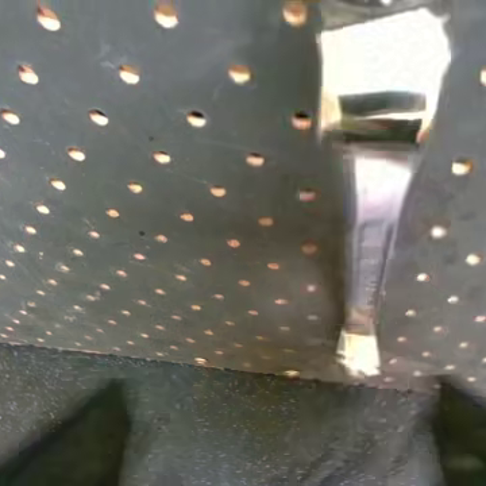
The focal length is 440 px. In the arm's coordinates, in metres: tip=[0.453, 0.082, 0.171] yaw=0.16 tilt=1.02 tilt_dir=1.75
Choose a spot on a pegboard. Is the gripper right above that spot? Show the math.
Pegboard: at (96, 169)
Going straight down, the gripper lands at: (294, 467)
Error right in the picture ≈ -0.053 m
Error up in the picture ≈ 0.064 m
Picture right, in the arm's axes = (cos(yaw), sin(yaw)) = (cos(0.16), sin(0.16)) = (0.987, 0.159)
Picture up, in the arm's axes = (-sin(yaw), cos(yaw)) = (-0.159, 0.987)
Move = error right * picture right + error up * picture up = -0.053 * (0.987, 0.159) + 0.064 * (-0.159, 0.987) = (-0.062, 0.055) m
New position = tip + move = (0.453, 0.082) + (-0.062, 0.055) = (0.391, 0.137) m
Length of the move = sqrt((-0.062)^2 + 0.055^2) = 0.083 m
Lined up (within 0.02 m)? 0.083 >= 0.02, so no
